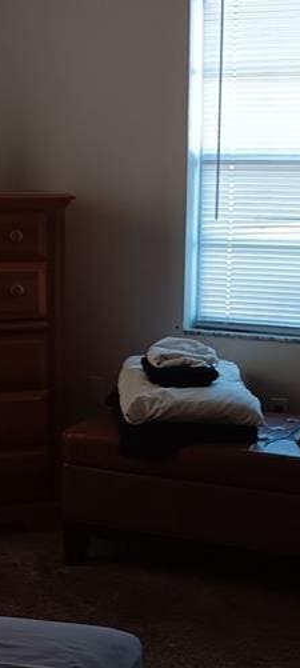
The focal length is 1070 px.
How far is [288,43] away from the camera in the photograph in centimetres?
400

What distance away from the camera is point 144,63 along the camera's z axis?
420cm

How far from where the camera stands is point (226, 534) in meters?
3.44

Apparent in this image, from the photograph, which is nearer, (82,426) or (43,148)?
(82,426)

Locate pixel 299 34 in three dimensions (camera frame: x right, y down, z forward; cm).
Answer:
(54, -107, 398)

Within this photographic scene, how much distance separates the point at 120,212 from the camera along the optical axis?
14.1 ft

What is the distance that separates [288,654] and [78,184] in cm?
215

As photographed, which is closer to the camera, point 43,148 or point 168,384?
point 168,384

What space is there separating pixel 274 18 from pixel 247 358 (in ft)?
4.08

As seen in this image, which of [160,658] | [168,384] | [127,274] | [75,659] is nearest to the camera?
[75,659]

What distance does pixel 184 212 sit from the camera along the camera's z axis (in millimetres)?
4202

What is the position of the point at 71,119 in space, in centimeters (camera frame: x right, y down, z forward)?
(-31, -85, 436)

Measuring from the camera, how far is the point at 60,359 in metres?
4.07

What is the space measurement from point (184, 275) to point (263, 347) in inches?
16.8

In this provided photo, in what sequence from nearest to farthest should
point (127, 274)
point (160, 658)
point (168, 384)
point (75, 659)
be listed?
point (75, 659), point (160, 658), point (168, 384), point (127, 274)

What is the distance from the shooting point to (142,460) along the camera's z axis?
3.51m

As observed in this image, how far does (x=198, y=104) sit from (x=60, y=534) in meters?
1.71

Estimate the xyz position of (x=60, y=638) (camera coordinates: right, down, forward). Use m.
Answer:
(-0.18, 0.60, 2.06)

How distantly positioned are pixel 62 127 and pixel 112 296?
0.70m

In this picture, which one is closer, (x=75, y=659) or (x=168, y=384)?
(x=75, y=659)

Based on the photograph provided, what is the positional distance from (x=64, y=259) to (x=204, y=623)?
1.55 m

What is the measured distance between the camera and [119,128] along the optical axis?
169 inches

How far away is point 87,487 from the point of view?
3.60m
